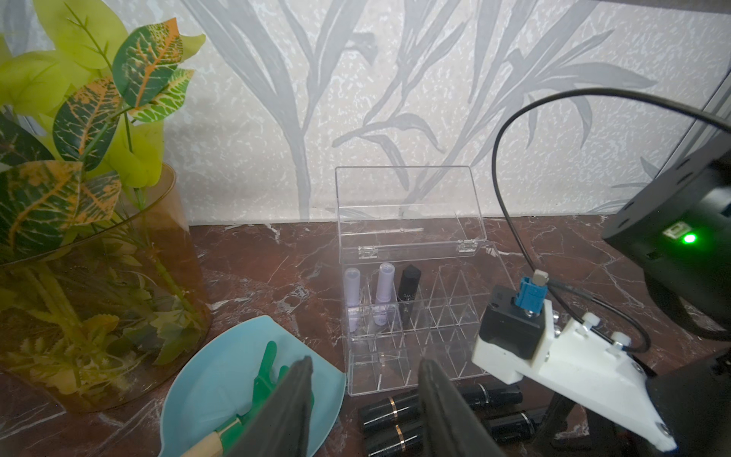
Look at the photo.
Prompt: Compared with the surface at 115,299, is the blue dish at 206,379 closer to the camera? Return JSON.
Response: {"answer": false}

